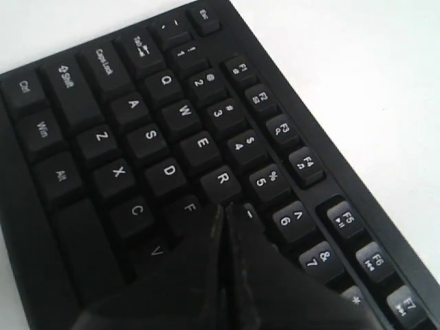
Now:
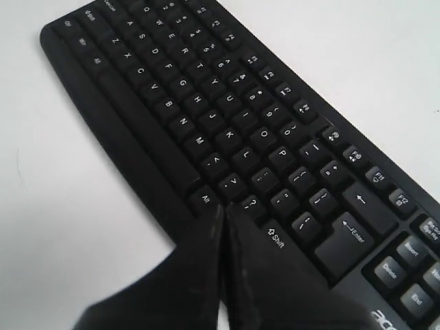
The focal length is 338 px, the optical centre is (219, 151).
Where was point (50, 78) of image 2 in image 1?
out of view
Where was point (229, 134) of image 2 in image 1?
out of view
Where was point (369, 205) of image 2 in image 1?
out of view
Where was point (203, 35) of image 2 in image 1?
[258, 149]
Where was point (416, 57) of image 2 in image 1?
out of view
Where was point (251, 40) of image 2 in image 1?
[343, 170]
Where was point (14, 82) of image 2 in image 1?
out of view
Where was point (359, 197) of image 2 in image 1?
out of view
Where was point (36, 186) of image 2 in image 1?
out of view
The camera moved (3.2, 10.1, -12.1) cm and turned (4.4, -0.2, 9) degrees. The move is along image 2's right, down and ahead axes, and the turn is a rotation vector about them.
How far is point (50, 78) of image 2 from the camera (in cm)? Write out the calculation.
In image 1: out of view, so can't triangulate
Estimated depth ≈ 27.7 cm
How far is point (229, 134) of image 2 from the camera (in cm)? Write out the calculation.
In image 1: out of view, so can't triangulate
Estimated depth ≈ 23.4 cm
